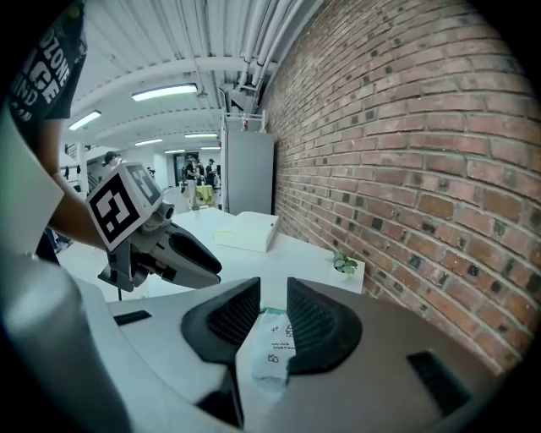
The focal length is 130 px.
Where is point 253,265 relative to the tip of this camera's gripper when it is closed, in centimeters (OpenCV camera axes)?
(-5.9, 12.1, 32.0)

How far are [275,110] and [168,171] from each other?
479.2cm

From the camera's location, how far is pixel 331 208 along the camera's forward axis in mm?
635

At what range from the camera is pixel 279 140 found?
130.8cm

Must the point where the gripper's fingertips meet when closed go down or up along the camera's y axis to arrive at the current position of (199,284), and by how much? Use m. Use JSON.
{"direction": "down", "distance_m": 0.039}

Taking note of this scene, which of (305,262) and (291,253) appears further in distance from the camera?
(291,253)

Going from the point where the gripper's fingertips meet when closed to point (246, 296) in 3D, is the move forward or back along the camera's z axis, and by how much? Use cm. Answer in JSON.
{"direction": "back", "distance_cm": 1.9}

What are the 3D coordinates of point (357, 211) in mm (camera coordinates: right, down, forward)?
(361, -14, 478)

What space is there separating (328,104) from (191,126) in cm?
469.6

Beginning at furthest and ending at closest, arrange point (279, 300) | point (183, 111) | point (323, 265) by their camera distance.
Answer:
point (183, 111) > point (323, 265) > point (279, 300)

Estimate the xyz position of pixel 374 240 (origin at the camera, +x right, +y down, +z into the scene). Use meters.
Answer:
(0.387, 0.096, 0.405)

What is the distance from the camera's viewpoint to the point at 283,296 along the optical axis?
12.21 inches

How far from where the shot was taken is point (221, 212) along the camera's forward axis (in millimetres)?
969

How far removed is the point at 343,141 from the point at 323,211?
0.38 m

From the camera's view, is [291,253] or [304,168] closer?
[291,253]

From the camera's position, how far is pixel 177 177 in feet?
13.48

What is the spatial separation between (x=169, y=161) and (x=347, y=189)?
5721 mm

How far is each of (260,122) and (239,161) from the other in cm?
99.1

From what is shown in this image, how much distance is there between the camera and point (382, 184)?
1.188ft

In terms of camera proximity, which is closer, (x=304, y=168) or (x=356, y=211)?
(x=356, y=211)

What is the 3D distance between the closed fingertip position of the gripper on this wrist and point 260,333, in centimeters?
20.8

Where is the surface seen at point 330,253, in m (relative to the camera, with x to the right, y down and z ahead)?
(0.252, 0.163, 0.507)

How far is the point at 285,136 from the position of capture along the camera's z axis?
1136 millimetres

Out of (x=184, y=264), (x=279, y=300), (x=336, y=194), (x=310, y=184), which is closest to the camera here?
(x=184, y=264)

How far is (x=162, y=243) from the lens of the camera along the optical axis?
12.8cm

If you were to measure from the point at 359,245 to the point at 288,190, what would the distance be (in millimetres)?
804

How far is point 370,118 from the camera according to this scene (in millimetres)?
347
